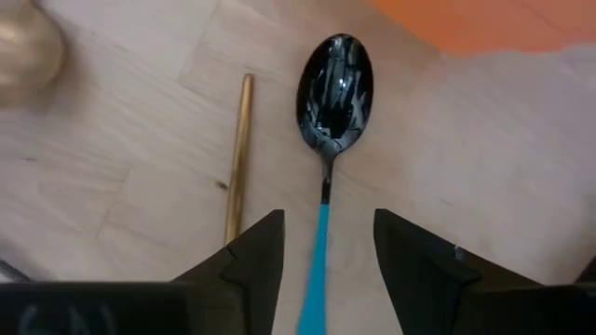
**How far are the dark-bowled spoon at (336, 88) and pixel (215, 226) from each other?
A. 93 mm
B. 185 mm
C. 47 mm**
A.

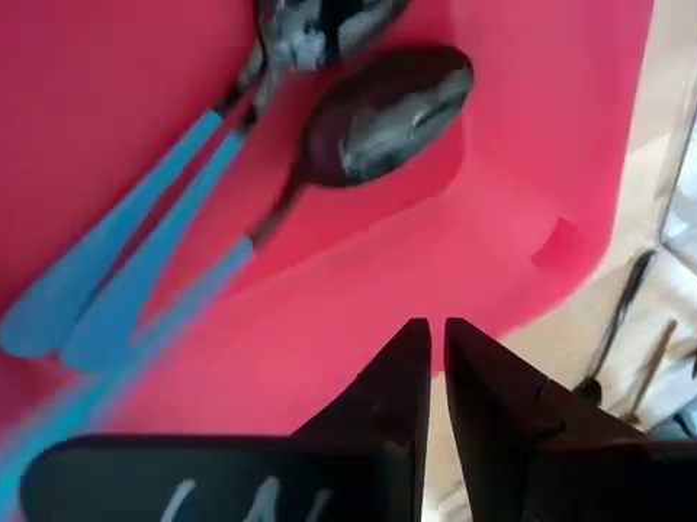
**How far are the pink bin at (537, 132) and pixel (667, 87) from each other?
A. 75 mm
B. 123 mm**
B.

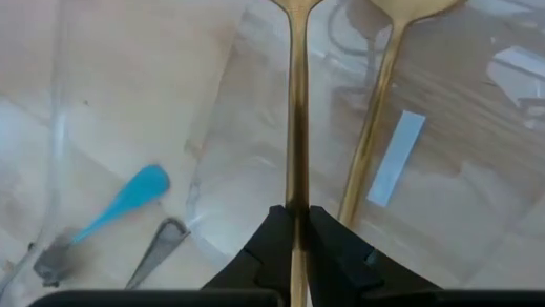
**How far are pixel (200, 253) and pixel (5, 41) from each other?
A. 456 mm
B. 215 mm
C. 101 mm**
B.

